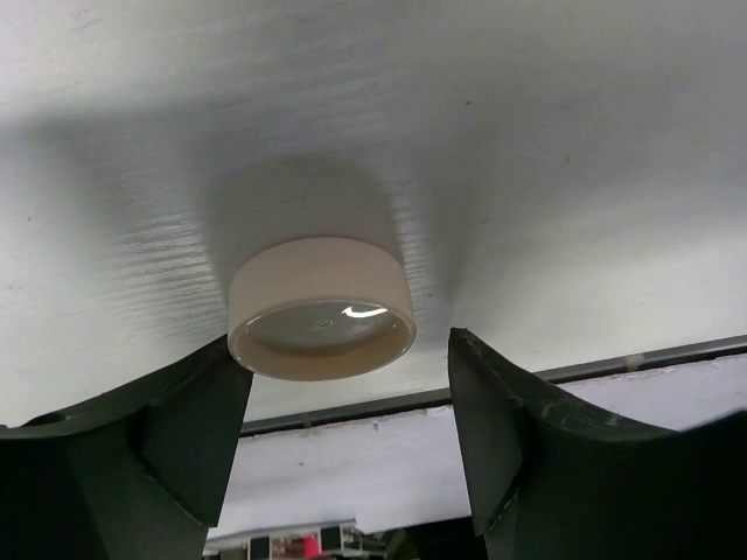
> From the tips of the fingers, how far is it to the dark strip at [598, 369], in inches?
Looks like 5.3 inches.
